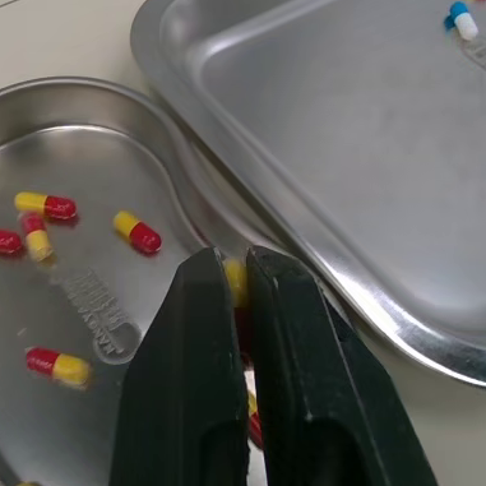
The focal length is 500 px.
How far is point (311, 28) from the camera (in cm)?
24.6
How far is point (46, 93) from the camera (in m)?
0.19
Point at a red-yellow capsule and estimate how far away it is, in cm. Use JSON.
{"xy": [69, 369], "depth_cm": 15.1}
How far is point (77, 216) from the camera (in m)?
0.18
